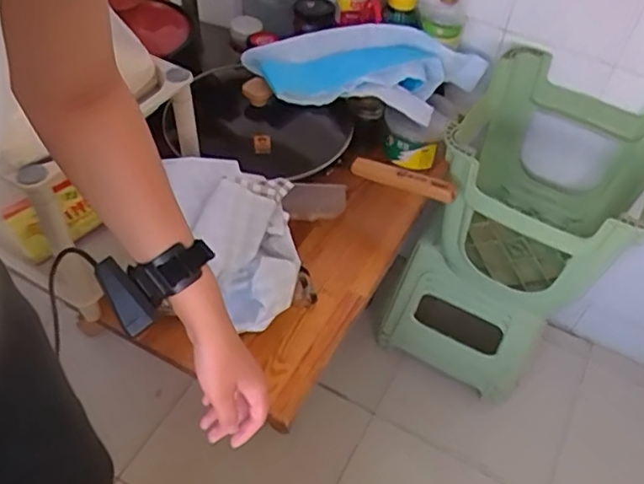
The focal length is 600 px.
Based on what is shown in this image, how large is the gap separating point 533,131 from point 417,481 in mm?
750

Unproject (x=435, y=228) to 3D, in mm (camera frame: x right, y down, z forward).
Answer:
(216, -26, 1145)

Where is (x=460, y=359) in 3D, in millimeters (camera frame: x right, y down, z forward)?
(301, 254, 1302)

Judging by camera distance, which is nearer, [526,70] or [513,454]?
[526,70]

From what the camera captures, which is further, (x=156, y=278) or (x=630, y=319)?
(x=630, y=319)

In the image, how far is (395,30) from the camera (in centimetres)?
105.3

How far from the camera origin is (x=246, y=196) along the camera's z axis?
0.801 metres

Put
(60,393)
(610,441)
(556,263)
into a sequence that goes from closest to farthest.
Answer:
1. (60,393)
2. (556,263)
3. (610,441)

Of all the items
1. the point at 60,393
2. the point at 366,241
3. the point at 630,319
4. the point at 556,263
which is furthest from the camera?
the point at 630,319

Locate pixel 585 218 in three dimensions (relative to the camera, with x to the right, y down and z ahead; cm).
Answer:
(51.1, -4.5, 116.6)

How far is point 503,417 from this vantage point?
51.53 inches

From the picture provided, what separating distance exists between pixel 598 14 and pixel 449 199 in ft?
1.267

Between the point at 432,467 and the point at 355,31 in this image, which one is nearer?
the point at 355,31

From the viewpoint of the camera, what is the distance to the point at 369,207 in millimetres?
1035

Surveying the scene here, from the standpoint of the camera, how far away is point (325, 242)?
3.231 ft

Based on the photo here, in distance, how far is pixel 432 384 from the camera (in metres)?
1.357

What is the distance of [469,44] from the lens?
3.584 ft

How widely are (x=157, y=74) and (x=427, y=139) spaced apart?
1.600ft

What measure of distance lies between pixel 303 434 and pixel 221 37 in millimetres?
839

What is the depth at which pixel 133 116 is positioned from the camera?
47.5cm

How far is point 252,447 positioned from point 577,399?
70.9 centimetres

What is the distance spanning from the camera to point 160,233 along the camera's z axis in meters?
0.504

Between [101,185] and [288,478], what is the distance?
35.17 inches
